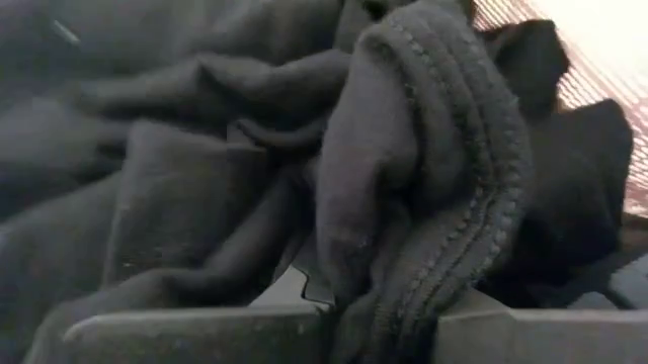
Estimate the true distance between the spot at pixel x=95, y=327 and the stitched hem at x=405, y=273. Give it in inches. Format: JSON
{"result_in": 2}
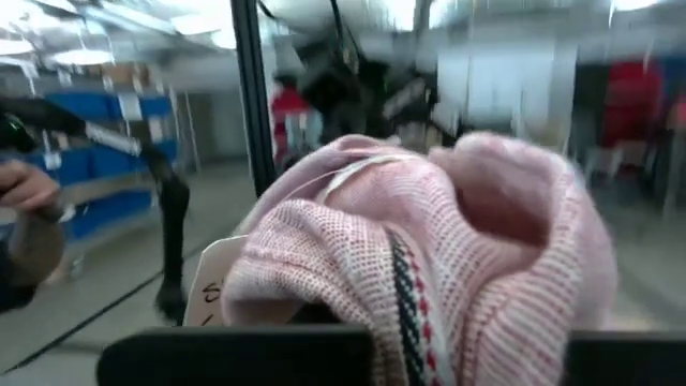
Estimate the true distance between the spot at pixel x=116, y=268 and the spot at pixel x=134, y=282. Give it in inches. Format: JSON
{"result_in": 21}
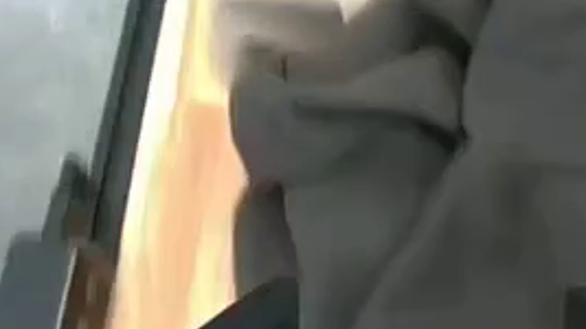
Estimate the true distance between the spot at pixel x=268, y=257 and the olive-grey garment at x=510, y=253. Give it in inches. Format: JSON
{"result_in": 4}
